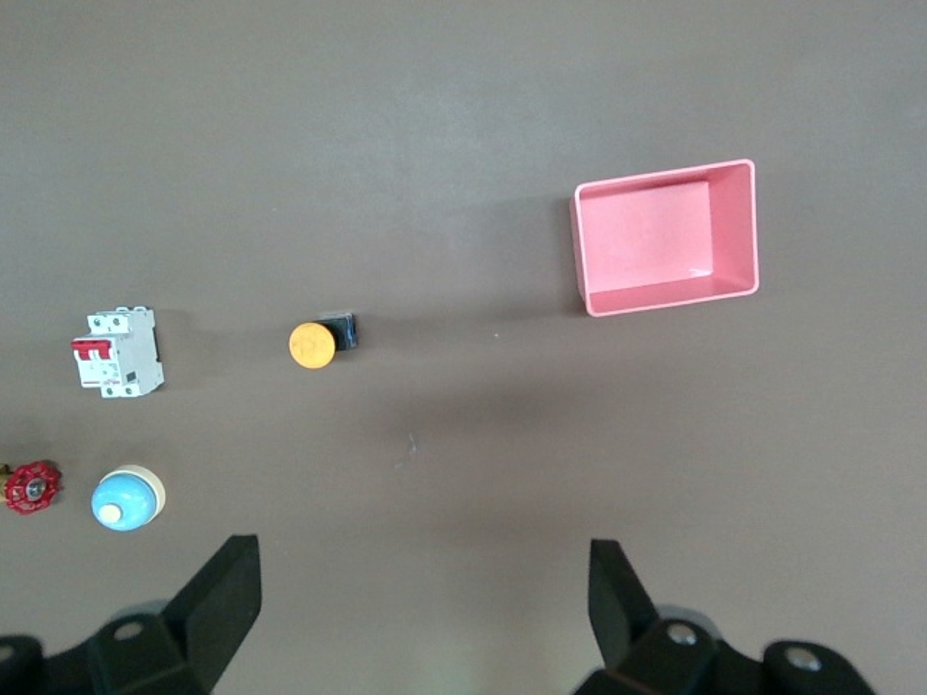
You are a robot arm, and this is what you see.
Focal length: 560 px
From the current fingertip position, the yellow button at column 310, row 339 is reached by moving 12 centimetres left, 3 centimetres up and 31 centimetres forward.
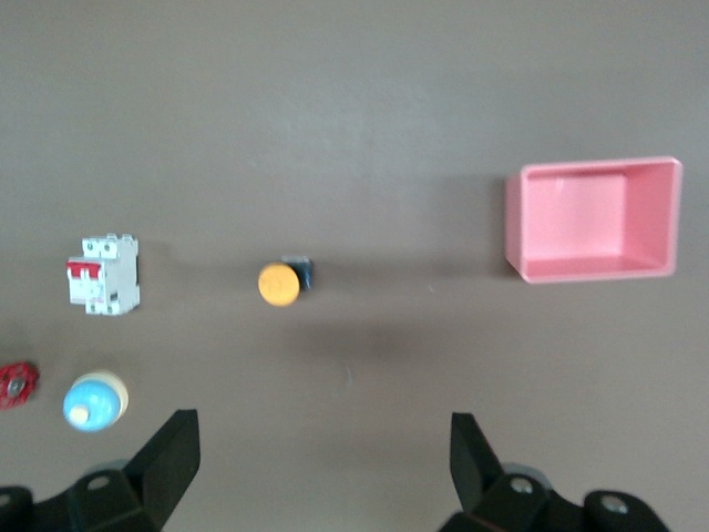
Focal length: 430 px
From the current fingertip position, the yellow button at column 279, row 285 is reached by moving 6 centimetres left, 2 centimetres up and 24 centimetres forward.
